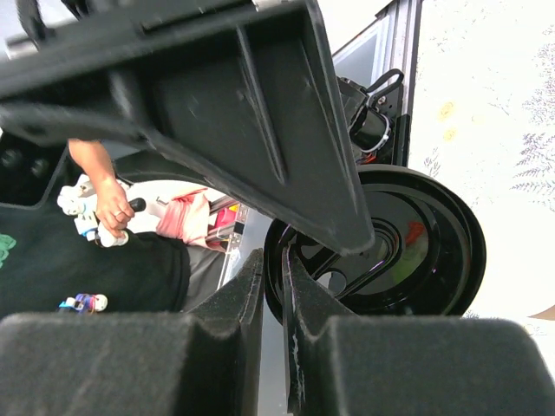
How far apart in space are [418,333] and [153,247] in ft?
3.46

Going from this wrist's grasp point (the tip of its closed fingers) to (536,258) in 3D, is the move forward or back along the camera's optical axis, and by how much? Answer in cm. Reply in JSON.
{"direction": "forward", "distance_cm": 16.6}

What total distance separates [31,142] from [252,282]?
0.423 feet

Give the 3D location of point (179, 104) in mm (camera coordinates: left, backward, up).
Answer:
(32, -112, 35)

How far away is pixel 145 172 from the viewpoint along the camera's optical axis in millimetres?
167

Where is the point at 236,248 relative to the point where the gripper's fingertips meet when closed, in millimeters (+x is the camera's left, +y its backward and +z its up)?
(109, -757, -78)

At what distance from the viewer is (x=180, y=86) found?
0.368 ft

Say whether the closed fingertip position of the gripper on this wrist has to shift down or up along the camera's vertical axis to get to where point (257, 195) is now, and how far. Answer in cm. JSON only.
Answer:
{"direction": "up", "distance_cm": 2.4}

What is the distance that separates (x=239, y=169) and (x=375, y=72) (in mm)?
620

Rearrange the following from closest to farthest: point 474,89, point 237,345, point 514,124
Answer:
point 237,345 → point 514,124 → point 474,89

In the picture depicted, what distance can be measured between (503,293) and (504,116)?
20.4 centimetres

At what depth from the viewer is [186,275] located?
3.425ft

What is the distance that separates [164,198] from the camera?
1.13 metres

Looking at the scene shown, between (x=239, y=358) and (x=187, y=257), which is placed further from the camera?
(x=187, y=257)

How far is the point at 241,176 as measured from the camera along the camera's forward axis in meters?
0.11

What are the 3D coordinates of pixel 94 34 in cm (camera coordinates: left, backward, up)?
(5.7, -10.5, 5.6)

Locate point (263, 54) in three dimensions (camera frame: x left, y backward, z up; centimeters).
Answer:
(0.5, -11.3, 5.2)

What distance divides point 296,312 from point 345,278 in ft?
0.28

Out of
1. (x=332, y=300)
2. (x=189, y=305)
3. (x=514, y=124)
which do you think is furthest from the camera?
(x=189, y=305)

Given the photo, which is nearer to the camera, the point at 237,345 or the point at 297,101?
the point at 237,345

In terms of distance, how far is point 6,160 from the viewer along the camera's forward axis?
0.483 ft

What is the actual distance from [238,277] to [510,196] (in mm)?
358

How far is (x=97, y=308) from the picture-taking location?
80.6 cm

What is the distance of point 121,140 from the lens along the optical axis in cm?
10.8

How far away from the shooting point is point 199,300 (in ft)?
3.38

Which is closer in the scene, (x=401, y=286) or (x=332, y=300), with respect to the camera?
(x=332, y=300)

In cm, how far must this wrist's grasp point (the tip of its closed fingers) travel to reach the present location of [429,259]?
6.9
